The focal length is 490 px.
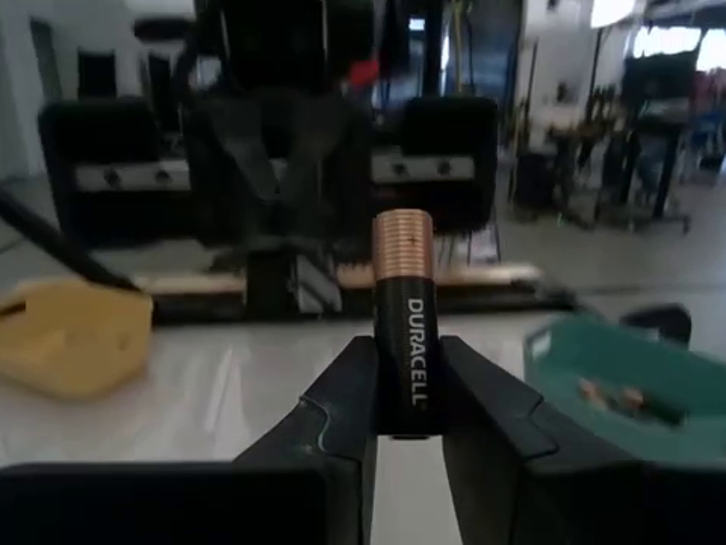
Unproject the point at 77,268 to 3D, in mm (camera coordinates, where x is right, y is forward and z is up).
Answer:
(-311, 528, 4)

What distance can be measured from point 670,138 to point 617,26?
4.556 feet

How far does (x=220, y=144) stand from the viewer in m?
0.183

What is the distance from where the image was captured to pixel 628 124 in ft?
13.521

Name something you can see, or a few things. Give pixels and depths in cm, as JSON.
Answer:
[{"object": "black Duracell battery", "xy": [401, 341], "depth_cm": 10.0}]

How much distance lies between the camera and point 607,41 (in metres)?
4.690

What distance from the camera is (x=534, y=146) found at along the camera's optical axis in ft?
15.756

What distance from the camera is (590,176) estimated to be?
4.618 metres

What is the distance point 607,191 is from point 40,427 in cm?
489.2

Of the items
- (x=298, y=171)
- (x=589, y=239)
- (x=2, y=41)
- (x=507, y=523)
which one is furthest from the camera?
(x=2, y=41)

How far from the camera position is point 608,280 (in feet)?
10.266

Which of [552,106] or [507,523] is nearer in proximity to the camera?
[507,523]

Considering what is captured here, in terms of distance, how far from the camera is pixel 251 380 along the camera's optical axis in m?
0.457

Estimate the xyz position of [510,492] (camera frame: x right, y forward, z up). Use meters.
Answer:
(0.019, 0.062, -0.028)

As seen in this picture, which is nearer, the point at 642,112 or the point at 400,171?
the point at 400,171

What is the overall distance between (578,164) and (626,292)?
205.5 centimetres

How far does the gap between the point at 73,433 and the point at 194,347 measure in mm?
153

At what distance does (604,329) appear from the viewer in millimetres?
445
